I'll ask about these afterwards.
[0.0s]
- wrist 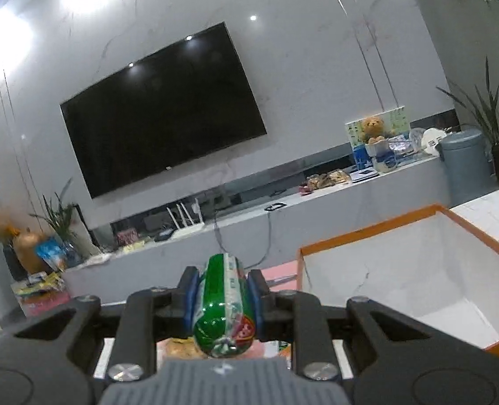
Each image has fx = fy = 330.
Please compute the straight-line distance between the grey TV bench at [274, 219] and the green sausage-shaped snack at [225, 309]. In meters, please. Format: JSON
{"answer_m": 1.60}
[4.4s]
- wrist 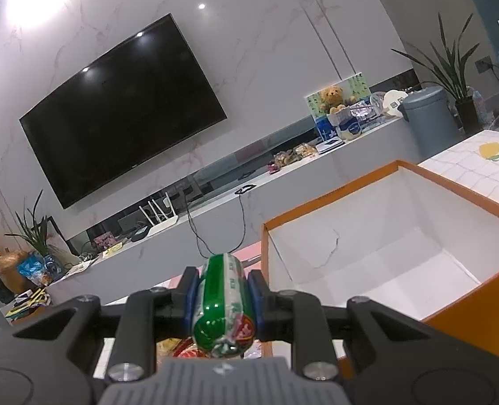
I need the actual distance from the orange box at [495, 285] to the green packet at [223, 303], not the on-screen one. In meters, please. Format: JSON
{"answer_m": 0.16}
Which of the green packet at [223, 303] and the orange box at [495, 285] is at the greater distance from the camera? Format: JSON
{"answer": "orange box"}
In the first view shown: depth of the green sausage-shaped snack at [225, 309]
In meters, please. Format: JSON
{"answer_m": 0.09}
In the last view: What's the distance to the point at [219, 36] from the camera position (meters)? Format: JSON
{"answer_m": 1.70}
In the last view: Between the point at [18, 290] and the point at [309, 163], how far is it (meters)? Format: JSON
{"answer_m": 2.17}
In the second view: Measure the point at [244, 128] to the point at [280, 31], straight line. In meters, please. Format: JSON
{"answer_m": 0.60}
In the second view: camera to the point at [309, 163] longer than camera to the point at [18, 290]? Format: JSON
{"answer": false}
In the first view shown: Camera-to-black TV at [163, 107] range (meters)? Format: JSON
{"answer_m": 1.80}
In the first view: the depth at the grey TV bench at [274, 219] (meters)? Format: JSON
{"answer_m": 1.69}
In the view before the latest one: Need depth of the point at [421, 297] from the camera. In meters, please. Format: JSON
{"answer_m": 0.40}
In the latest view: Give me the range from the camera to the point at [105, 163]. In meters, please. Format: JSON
{"answer_m": 1.82}
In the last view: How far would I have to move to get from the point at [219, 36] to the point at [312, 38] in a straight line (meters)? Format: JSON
{"answer_m": 0.53}
